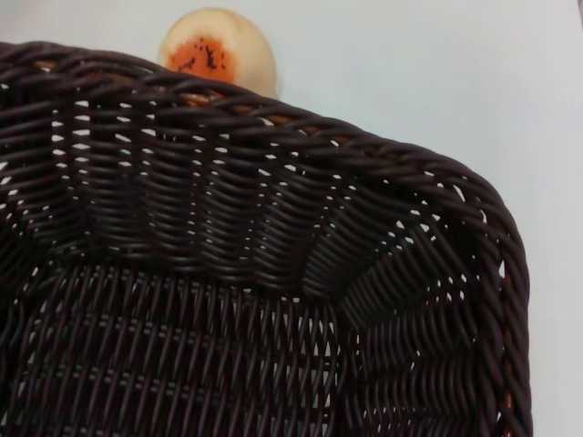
farther from viewpoint the point at (377, 127) vs the pastry at (218, 52) = the point at (377, 127)
the point at (57, 35) z-depth = 32.0 cm
straight-line distance the pastry at (218, 52) to the point at (142, 50) = 9.2 cm
closer to camera (the point at (228, 65) vs the point at (142, 50)) = the point at (228, 65)
